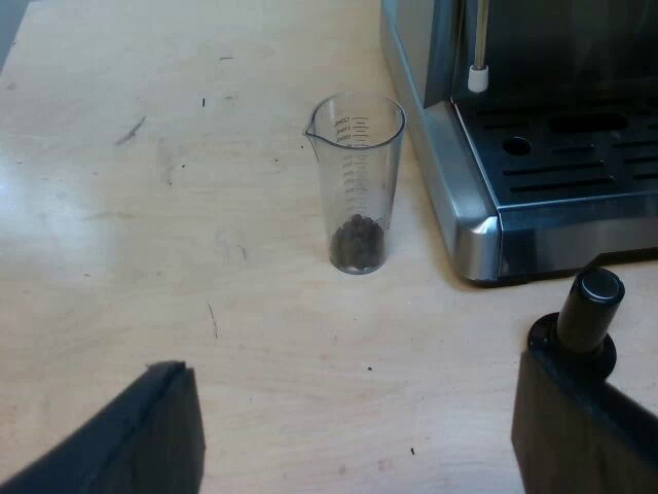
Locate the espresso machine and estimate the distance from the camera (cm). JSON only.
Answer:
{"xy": [467, 206], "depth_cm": 38.8}

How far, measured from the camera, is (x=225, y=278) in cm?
42.5

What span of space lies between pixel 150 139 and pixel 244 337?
0.219m

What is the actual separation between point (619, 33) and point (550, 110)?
6.6 centimetres

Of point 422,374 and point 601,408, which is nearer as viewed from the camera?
point 601,408

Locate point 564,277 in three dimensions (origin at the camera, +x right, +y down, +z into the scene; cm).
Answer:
(15.2, 1.0, 41.9)

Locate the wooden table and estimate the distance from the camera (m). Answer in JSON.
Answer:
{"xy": [154, 226], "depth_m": 0.457}

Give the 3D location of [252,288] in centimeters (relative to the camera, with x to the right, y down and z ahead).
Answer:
(-5.7, 1.8, 41.9)

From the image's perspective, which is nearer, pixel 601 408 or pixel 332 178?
pixel 601 408

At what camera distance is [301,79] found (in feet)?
1.874

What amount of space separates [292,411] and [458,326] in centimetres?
11.7

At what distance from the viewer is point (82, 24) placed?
643mm

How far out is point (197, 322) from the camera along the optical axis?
40.2 cm

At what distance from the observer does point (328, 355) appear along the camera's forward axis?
38.4 centimetres

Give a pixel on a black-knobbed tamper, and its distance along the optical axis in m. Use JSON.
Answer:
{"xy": [591, 293], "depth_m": 0.323}

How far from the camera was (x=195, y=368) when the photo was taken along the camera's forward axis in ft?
1.250

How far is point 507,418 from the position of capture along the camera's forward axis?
0.355 m

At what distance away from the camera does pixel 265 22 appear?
63.6 cm

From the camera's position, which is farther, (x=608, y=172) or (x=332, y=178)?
(x=608, y=172)

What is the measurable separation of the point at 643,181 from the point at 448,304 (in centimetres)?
14.2

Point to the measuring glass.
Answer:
(356, 154)
